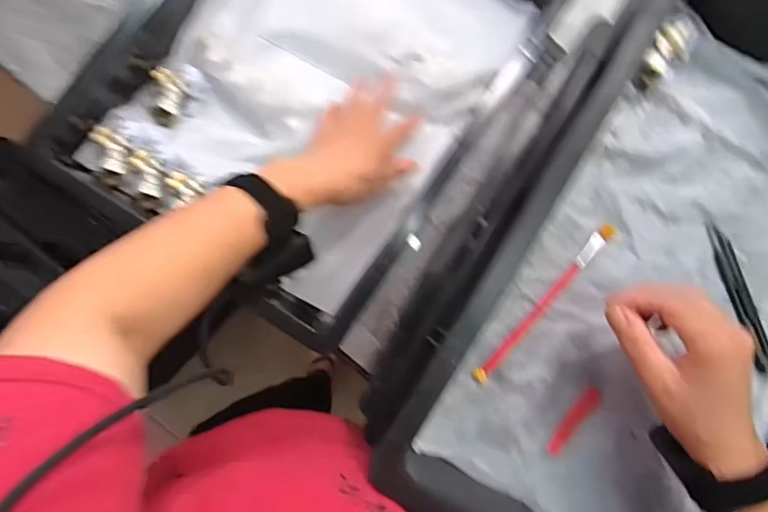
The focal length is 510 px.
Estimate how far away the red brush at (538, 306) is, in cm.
40.0
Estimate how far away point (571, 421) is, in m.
0.40
